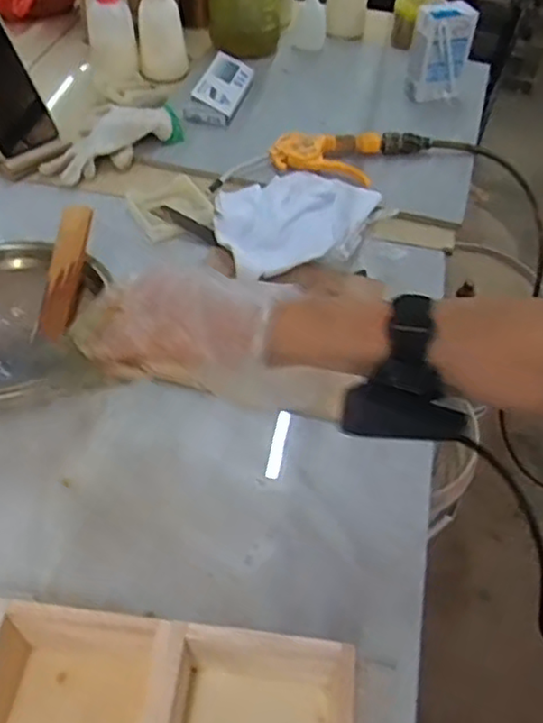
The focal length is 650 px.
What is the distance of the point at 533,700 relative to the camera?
1089 millimetres

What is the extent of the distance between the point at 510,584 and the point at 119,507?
99.4 centimetres

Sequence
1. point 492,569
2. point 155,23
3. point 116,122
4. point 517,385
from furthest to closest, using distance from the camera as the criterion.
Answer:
point 492,569, point 155,23, point 116,122, point 517,385

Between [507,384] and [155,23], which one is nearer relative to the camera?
[507,384]

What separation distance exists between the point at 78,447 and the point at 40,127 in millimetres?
446

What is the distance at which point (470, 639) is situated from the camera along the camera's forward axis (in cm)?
114.8

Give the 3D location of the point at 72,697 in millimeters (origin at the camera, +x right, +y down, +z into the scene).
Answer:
(-118, 199, 379)

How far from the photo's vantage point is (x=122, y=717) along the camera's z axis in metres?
0.371

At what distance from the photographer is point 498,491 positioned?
1322 mm

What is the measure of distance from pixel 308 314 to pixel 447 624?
959mm

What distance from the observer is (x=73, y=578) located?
439 mm

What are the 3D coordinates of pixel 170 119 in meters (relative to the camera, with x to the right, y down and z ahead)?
(-0.125, -0.297, 0.796)

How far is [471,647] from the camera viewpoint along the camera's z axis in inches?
44.78

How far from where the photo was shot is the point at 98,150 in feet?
2.431

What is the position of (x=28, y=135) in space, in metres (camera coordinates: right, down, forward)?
(-0.284, -0.263, 0.754)

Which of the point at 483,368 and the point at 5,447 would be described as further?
the point at 5,447

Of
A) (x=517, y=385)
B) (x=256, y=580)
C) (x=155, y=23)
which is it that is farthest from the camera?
(x=155, y=23)

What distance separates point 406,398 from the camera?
1.233 feet

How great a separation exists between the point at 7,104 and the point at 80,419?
1.414ft

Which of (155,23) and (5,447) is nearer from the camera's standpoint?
(5,447)

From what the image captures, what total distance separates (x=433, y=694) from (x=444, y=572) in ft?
0.736

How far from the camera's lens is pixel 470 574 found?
4.045 feet

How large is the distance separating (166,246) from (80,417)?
23.4cm
